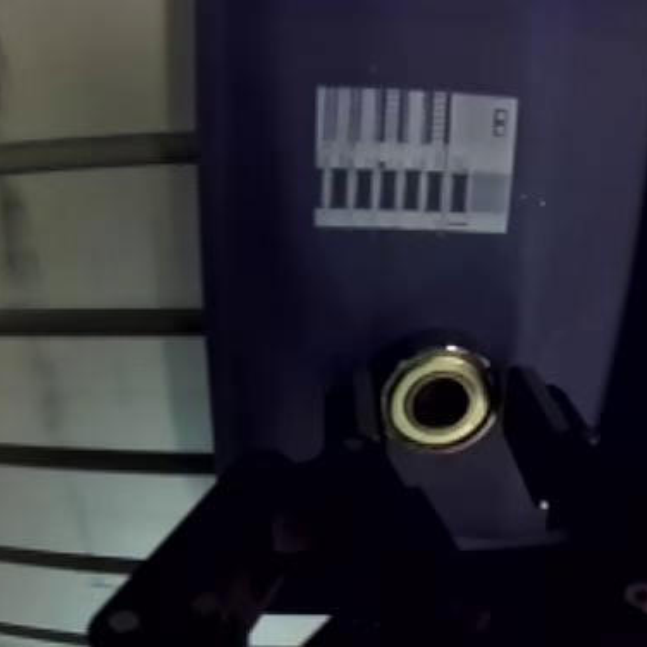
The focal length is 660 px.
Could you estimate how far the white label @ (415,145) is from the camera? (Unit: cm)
Roughly 16 cm from the viewpoint.
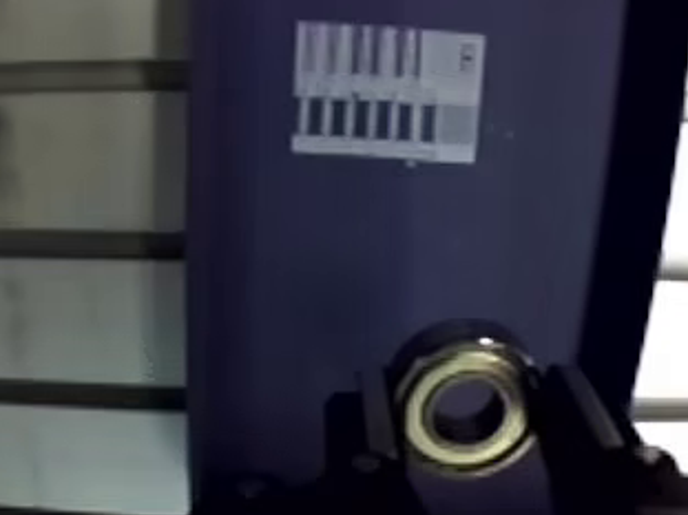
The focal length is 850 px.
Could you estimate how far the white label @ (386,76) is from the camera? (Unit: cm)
Roughly 22 cm from the viewpoint.
